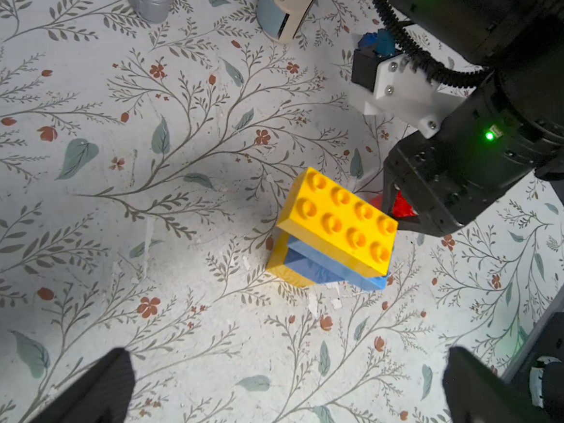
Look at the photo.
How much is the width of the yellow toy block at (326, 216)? ~0.035m
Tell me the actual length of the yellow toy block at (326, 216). ~0.065m
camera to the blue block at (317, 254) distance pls ~0.194m
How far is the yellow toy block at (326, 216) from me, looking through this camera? ~0.174m
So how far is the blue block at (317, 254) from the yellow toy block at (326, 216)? ~0.031m
